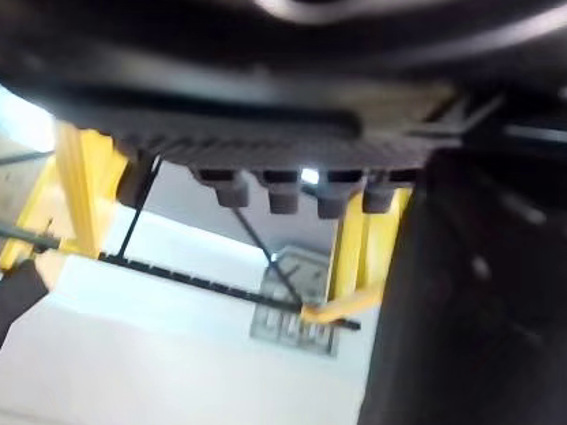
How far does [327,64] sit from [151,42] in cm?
2.0

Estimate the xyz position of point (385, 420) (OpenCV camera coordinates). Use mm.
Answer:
(17, 34, 64)

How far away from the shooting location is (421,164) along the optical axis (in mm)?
65

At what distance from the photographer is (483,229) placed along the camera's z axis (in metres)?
0.052

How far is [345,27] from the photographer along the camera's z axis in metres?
0.048

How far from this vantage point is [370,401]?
7.1 cm

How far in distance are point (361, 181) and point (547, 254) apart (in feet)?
0.235

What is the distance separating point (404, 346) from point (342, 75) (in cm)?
4.0

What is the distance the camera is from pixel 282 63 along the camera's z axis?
5.0 cm

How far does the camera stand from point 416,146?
6.0 cm

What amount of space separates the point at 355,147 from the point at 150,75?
1.23 inches

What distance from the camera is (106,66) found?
0.052 m

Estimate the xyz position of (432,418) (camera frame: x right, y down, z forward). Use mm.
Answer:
(22, 30, 56)

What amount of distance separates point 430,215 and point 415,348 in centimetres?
2.0

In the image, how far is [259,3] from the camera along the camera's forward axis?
0.154ft

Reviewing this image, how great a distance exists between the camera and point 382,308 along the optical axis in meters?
0.071

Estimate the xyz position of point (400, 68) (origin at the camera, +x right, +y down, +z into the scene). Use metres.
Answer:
(0.014, -0.016, 0.049)
